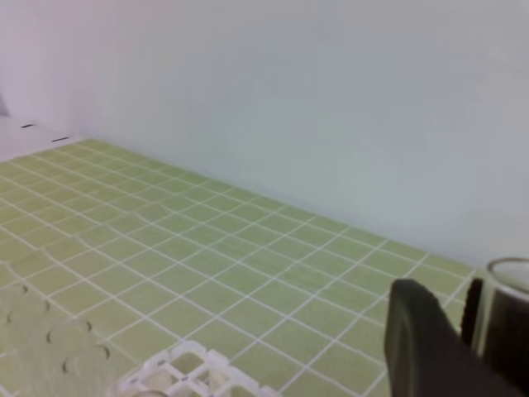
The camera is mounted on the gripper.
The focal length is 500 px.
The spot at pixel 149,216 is 0.0 centimetres above the table.
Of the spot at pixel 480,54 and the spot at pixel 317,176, the spot at pixel 317,176 is lower.
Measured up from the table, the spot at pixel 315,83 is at 15.9 centimetres.
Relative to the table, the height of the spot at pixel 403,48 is 20.5 centimetres.
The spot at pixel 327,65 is 18.1 centimetres above the table.
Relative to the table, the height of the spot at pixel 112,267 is 0.0 centimetres.
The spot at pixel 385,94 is 15.9 centimetres above the table.
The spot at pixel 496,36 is 22.1 centimetres above the table.
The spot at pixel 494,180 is 9.1 centimetres above the table.
